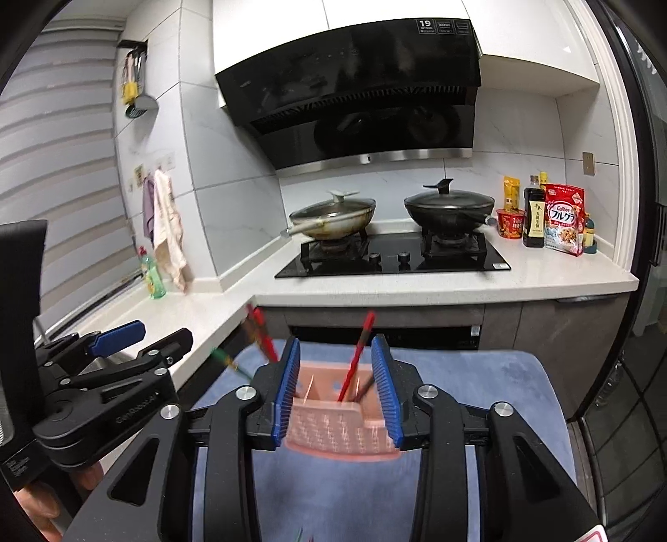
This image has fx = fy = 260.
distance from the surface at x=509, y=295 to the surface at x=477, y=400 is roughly 332 millimetres
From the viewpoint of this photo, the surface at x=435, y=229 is 782 millimetres away.
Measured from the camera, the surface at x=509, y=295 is 563 millimetres away.
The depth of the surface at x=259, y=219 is 1063 millimetres.
